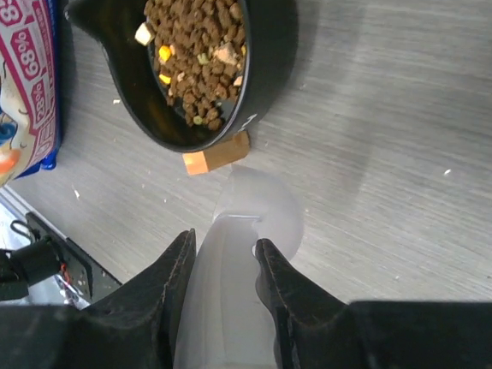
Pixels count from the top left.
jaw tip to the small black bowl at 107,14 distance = 0.183 m
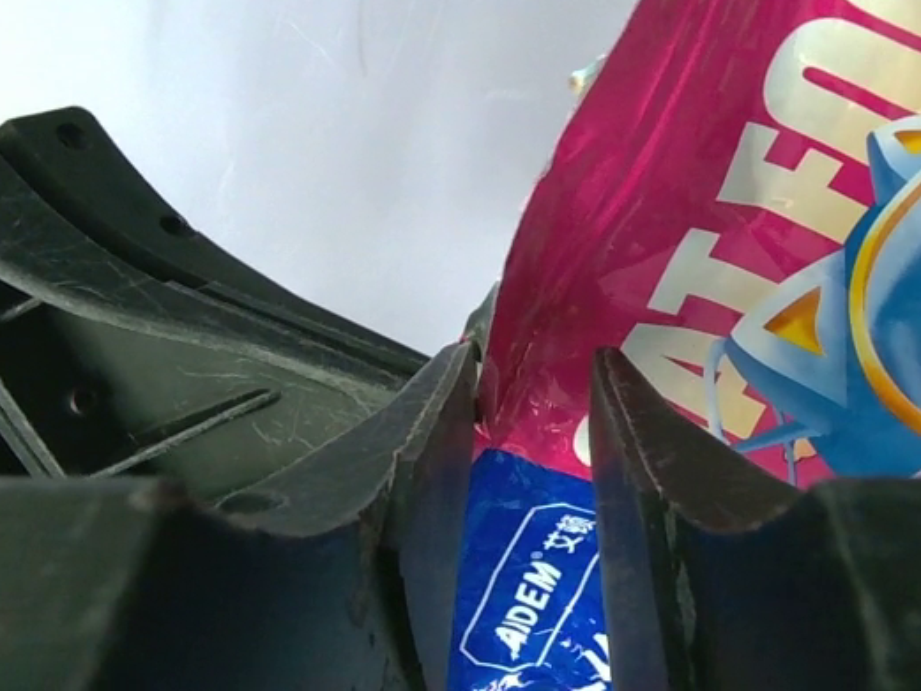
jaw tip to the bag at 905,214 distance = 0.073 m
